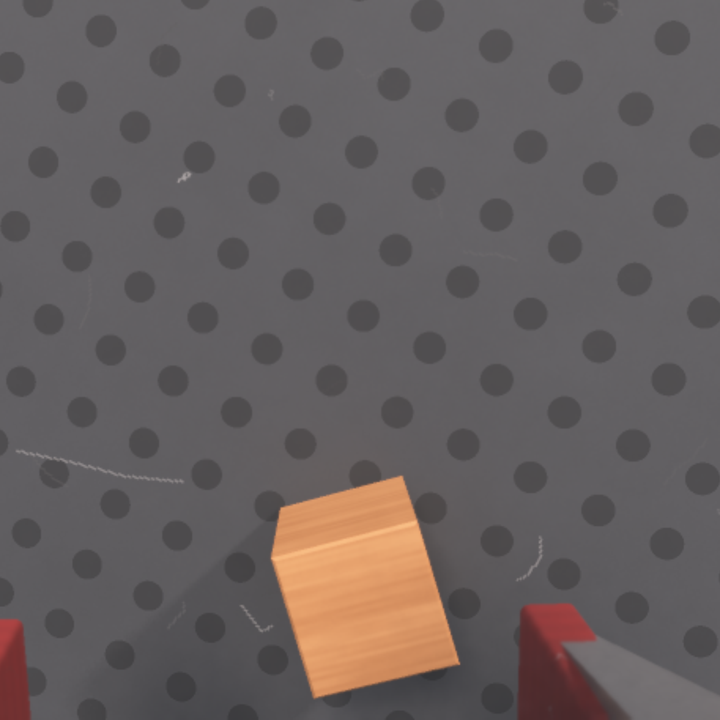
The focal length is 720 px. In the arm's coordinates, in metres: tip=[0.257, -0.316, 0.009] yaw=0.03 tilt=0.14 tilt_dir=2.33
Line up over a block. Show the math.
Block: at (360, 590)
Going straight down, the gripper lands at: (288, 558)
Gap right in the picture ≈ 0.012 m
Gap up in the picture ≈ -0.005 m
Picture right, in the arm's axes = (cos(yaw), sin(yaw)) = (cos(0.03), sin(0.03)) = (1.000, 0.030)
Picture up, in the arm's axes = (-sin(yaw), cos(yaw)) = (-0.030, 1.000)
Move = gap right × picture right + gap up × picture up = 0.012 × (1.000, 0.030) + (-0.005) × (-0.030, 1.000) = (0.012, -0.005) m
New position = tip + move = (0.257, -0.316) + (0.012, -0.005) = (0.269, -0.321) m
Distance to move = √(0.012² + (-0.005)²) = 0.013 m
Lined up before moving (within 0.02 m)? 0.013 < 0.02, so yes
